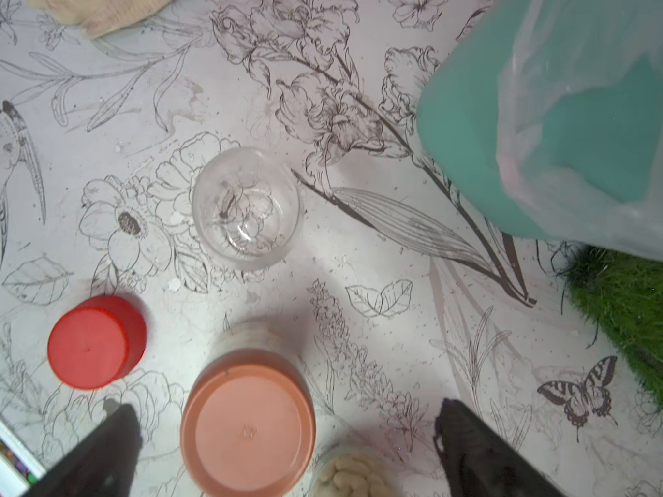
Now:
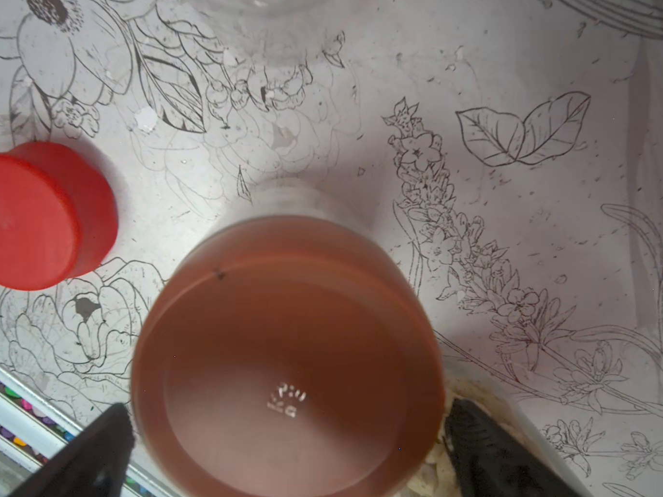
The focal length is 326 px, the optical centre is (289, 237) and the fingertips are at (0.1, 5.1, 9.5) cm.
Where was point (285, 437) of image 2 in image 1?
[247, 455]
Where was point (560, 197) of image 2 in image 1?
[406, 335]
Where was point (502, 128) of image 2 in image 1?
[370, 296]
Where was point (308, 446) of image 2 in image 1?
[257, 460]
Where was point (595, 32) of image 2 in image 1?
[408, 252]
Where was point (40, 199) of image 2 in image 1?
[110, 333]
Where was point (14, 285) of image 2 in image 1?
[79, 385]
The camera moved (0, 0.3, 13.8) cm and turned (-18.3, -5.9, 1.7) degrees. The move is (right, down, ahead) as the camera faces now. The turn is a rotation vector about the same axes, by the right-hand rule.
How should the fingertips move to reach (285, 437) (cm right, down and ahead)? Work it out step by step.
Match in image 1: (247, 455)
Lens distortion: small, but non-square pixels can throw off triangulation
Depth by eye ~ 8.7 cm
Right of the camera ~ -0.1 cm
Down from the camera ~ 5.0 cm
Offset = (right, down, depth) - fingertips = (-0.1, 5.0, 8.7) - (0.1, 5.1, 9.5) = (-0.2, -0.1, -0.8) cm
Between the fingers? yes
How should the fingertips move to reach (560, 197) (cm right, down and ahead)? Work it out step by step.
Match in image 1: (406, 335)
Lens distortion: small
Without the rotation = (406, 335) rotated by (18.3, 5.9, -1.7) degrees = (441, 226)
Parallax in x = 441 - 560 = -119 px
Pixels from centre = 441 - 289 = 152 px
Depth = (focal length * move right - pixels from centre * move ahead) / parallax = (326 * 0 - 152 * 13.8) / (-119) = (0 - 2097.6) / (-119) = -2097.6 / (-119) = 17.6 cm
Right of the camera ~ 14.6 cm
Down from the camera ~ -2.0 cm
Offset = (right, down, depth) - fingertips = (14.6, -2.0, 17.6) - (0.1, 5.1, 9.5) = (14.5, -7.1, 8.1) cm
Between the fingers? no
